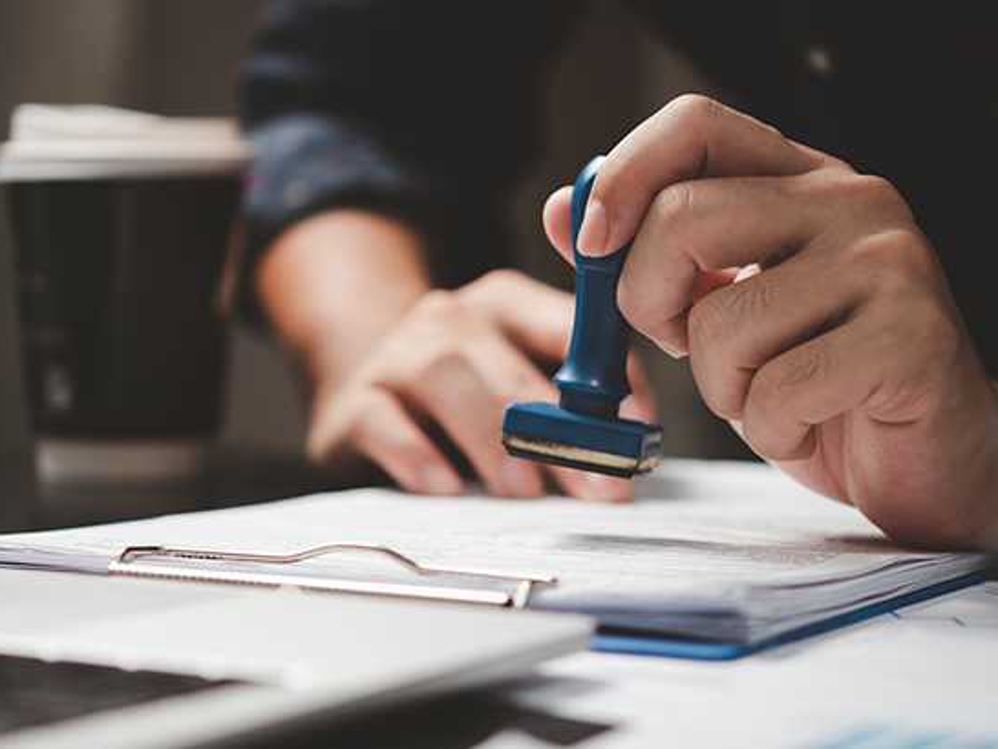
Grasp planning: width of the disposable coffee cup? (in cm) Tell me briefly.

My estimate is 7.8 centimetres.

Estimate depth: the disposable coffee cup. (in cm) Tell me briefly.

Depth: 56.1 centimetres.

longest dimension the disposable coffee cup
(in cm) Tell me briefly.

About 14.8 centimetres, I think.

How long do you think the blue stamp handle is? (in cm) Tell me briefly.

7.3 centimetres end to end.

